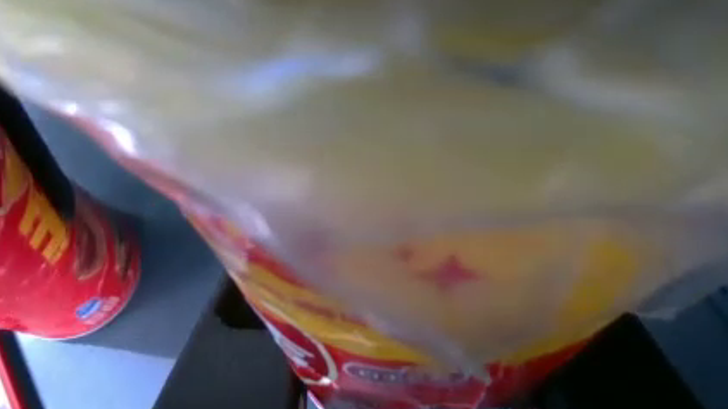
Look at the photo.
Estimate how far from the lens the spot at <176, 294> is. 10.7 inches.
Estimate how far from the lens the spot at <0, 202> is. 6.5 inches.
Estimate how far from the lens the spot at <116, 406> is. 10.1 inches.
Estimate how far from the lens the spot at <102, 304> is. 9.6 inches.
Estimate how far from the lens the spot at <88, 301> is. 9.1 inches.
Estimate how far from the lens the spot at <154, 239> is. 11.0 inches.
